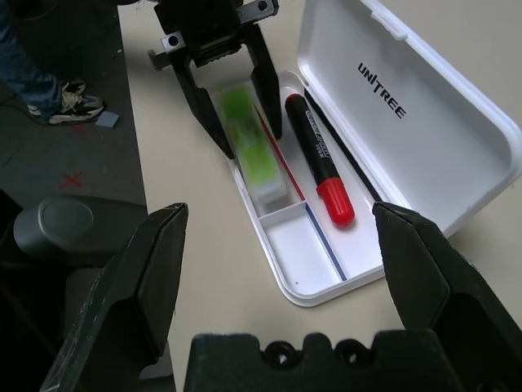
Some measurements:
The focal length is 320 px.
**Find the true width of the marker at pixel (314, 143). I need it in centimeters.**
1.6 centimeters

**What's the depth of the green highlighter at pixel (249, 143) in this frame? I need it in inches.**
9.2 inches

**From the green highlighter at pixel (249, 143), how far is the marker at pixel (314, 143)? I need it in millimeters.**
49 millimeters

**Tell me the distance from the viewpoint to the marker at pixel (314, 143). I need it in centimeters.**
24.1 centimeters

